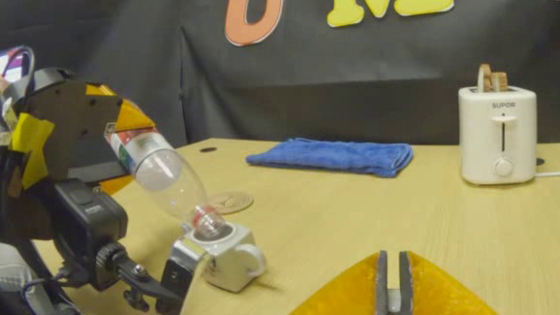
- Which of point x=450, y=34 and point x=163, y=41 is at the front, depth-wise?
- point x=450, y=34
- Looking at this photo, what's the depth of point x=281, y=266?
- 31.6 cm
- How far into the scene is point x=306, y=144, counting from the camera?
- 73.8 cm
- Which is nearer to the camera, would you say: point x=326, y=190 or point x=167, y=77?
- point x=326, y=190
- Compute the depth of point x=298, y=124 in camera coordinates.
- 88.6 cm
